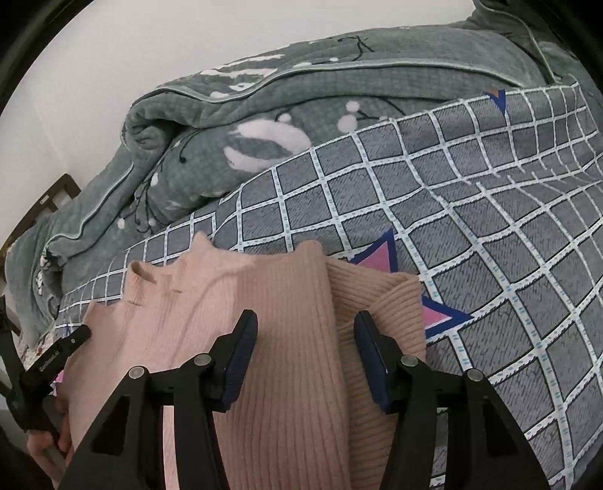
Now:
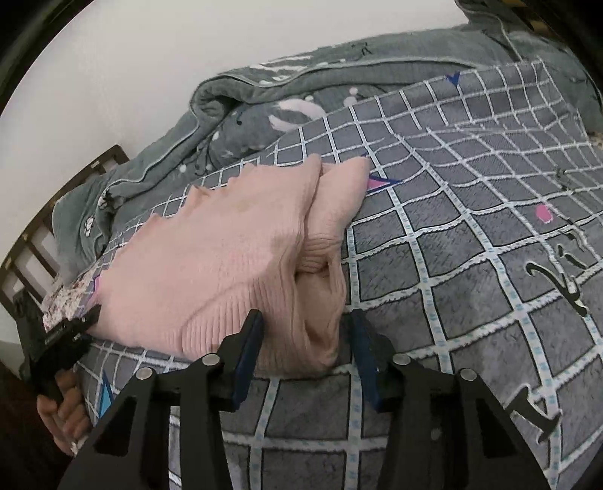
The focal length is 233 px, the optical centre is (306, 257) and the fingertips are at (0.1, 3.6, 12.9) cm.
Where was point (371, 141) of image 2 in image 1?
[393, 199]
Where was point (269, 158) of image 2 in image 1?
[230, 227]
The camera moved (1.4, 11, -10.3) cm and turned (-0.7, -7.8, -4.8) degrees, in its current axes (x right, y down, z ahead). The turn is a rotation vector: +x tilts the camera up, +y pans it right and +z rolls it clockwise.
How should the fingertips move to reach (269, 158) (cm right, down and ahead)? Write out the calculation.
In image 1: (230, 227)
Lens distortion: too large to triangulate
Depth by eye: about 32.0 cm
Right of the camera: about -5.4 cm
Down from the camera: about -14.5 cm
Offset = (right, down, depth) - fingertips = (-5.4, -14.5, 32.0) - (0.1, 3.6, 12.9) = (-5.5, -18.1, 19.1) cm
Between the fingers? no
